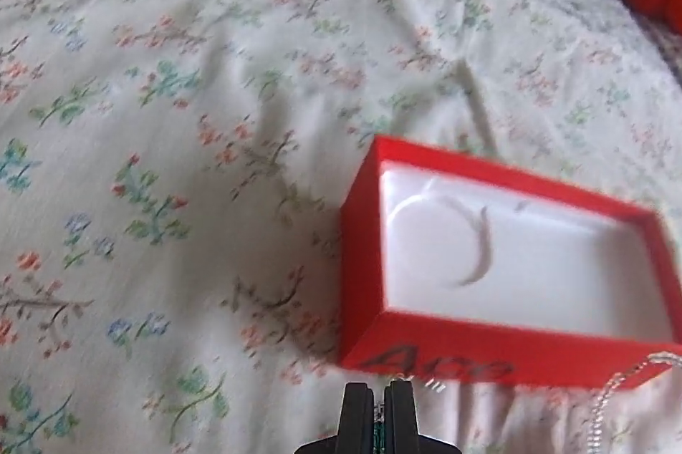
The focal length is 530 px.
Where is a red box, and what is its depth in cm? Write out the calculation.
Pixel: (478, 270)
Edge pixels: (513, 383), (527, 173)
Size in the image = √((527 − 513)² + (383 − 173)²) = 210 px
Physical size ≈ 10.6 cm
Depth = focal length × physical size / size in the image = 530 × 10.6 / 210 = 26.8 cm
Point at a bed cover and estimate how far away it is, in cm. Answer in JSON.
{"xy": [104, 92], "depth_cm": 24.6}
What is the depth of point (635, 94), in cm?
49.6
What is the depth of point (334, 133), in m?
0.301
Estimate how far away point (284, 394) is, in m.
0.209
